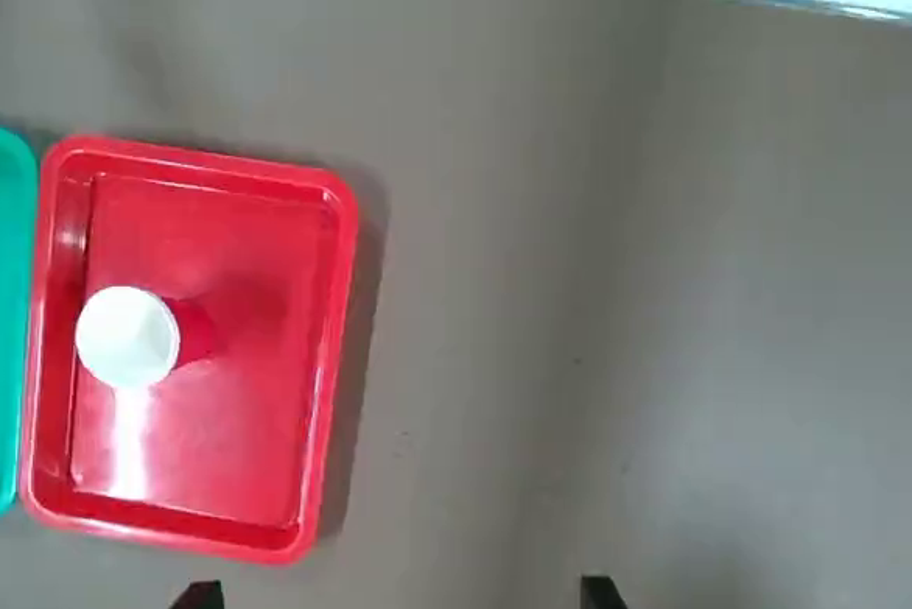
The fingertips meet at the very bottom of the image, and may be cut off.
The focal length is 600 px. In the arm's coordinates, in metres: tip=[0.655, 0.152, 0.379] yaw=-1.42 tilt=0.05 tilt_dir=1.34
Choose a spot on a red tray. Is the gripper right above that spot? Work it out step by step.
Red tray: at (254, 463)
Spot straight below the gripper: (453, 392)
Offset right in the image ≈ -0.179 m
Offset up in the image ≈ -0.064 m
Image right, in the arm's axes = (cos(yaw), sin(yaw)) = (cos(-1.42), sin(-1.42)) = (0.150, -0.989)
Image up, in the arm's axes = (-sin(yaw), cos(yaw)) = (0.989, 0.150)
Move = offset right · image right + offset up · image up = -0.179 · (0.150, -0.989) + (-0.064) · (0.989, 0.150) = (-0.090, 0.167) m
New position = tip + move = (0.655, 0.152) + (-0.090, 0.167) = (0.565, 0.319) m
Distance to move = √((-0.090)² + 0.167²) = 0.190 m
Lined up (within 0.02 m)? 0.190 ≥ 0.02, so no
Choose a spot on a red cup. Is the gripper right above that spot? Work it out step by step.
Red cup: at (133, 338)
Spot straight below the gripper: (453, 392)
Offset right in the image ≈ -0.221 m
Offset up in the image ≈ 0.053 m
Image right, in the arm's axes = (cos(yaw), sin(yaw)) = (cos(-1.42), sin(-1.42)) = (0.150, -0.989)
Image up, in the arm's axes = (-sin(yaw), cos(yaw)) = (0.989, 0.150)
Move = offset right · image right + offset up · image up = -0.221 · (0.150, -0.989) + 0.053 · (0.989, 0.150) = (0.019, 0.227) m
New position = tip + move = (0.655, 0.152) + (0.019, 0.227) = (0.674, 0.379) m
Distance to move = √(0.019² + 0.227²) = 0.228 m
Lined up (within 0.02 m)? 0.228 ≥ 0.02, so no
